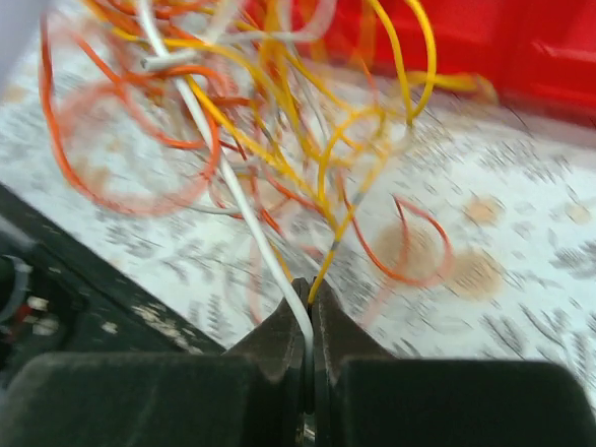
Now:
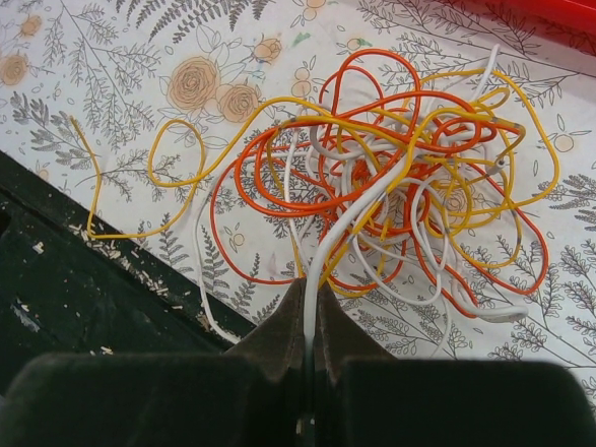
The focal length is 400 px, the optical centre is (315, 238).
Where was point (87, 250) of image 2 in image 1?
[147, 328]
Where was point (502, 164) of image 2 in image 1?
moved
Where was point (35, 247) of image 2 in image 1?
[103, 326]
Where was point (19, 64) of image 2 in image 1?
[104, 173]
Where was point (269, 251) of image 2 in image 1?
hidden
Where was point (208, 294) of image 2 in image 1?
hidden
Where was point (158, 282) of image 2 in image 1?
hidden
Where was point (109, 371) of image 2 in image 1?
on the gripper
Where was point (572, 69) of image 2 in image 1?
[583, 146]
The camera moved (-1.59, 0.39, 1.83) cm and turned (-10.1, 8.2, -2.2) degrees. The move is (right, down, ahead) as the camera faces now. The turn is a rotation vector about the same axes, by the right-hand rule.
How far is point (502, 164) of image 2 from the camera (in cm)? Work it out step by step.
Same point in image 1: it moved, so can't triangulate
Depth ≈ 21.0 cm
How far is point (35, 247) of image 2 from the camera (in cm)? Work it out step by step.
Same point in image 1: (103, 326)
Lens distortion: small
Without the rotation = (103, 326) rotated by (10.1, -8.2, 2.2) degrees = (27, 249)
Shift in x = 27 − 35 = -8 px, too small to triangulate
Depth ≈ 29.9 cm
